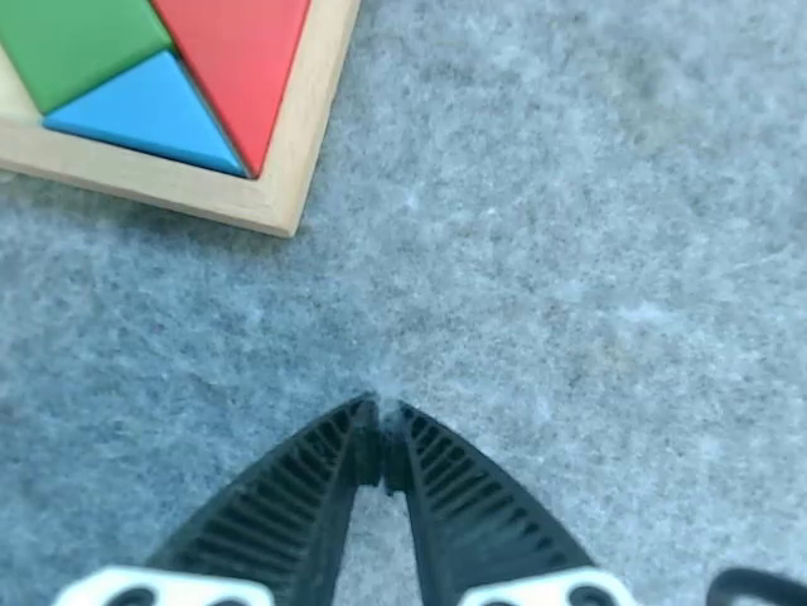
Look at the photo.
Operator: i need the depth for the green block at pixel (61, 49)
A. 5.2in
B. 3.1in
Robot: A. 5.2in
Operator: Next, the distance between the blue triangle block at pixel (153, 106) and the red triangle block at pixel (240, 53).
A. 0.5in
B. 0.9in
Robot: B. 0.9in
